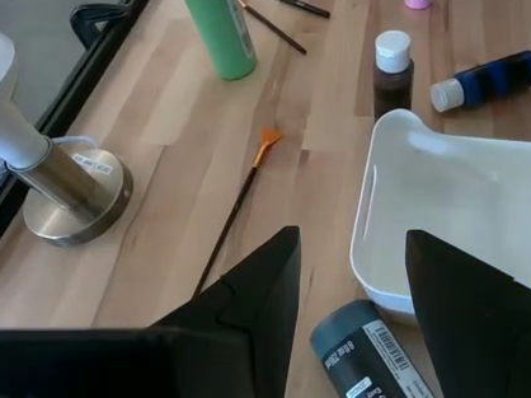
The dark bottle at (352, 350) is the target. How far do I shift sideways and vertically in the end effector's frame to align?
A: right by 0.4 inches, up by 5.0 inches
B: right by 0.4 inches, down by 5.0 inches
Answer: B
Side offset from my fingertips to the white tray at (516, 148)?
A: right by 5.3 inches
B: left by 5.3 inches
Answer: A
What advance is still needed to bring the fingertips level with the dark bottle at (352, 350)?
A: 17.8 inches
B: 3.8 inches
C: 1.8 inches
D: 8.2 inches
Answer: B
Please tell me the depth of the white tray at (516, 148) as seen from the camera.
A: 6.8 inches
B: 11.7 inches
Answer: B
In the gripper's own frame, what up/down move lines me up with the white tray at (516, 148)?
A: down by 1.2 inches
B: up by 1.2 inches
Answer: A
